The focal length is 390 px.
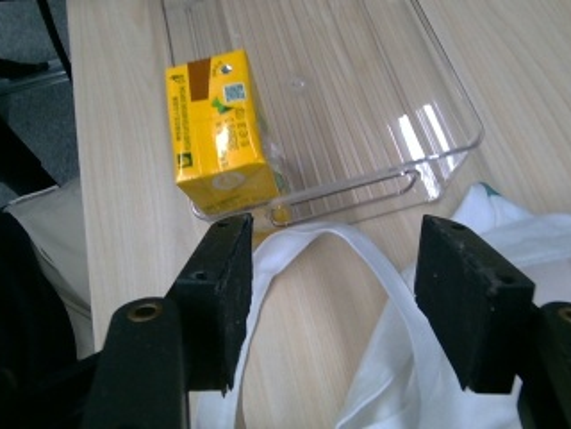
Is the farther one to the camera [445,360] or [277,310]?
[277,310]

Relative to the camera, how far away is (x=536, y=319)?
0.066 metres

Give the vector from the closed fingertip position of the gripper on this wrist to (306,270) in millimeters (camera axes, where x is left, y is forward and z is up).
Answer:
(-2, 148, -31)

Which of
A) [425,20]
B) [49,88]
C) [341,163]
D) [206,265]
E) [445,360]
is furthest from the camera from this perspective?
[49,88]

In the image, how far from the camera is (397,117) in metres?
0.291

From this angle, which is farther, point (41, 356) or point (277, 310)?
point (41, 356)

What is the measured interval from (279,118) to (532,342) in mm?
262

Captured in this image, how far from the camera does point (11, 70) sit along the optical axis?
3.854 feet

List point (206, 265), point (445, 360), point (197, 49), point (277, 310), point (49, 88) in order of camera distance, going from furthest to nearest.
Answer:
point (49, 88)
point (197, 49)
point (277, 310)
point (445, 360)
point (206, 265)

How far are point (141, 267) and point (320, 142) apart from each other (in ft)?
0.518

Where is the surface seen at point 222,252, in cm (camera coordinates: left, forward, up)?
(1.3, 8.2, -0.8)

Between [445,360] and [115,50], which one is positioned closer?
[445,360]

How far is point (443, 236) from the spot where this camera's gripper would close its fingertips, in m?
0.034

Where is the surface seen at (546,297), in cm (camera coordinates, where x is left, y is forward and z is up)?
(-15.1, 21.8, -4.8)

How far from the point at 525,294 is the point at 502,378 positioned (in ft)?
0.059

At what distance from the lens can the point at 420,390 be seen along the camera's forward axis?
0.166m

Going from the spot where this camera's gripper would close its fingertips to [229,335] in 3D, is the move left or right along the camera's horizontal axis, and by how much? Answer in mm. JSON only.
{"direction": "left", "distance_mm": 23}

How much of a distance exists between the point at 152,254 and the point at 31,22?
1.437m

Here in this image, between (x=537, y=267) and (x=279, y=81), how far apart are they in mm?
229

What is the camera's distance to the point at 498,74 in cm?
29.3

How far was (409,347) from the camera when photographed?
188 millimetres

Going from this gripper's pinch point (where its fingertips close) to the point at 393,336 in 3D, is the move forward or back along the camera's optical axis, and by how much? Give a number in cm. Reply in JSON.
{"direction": "forward", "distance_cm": 8.9}

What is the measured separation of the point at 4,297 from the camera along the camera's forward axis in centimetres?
34.7

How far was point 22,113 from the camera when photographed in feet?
3.909

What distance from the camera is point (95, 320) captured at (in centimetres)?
26.8

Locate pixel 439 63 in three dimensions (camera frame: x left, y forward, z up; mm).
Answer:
(-123, 303, 120)

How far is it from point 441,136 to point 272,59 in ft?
0.500
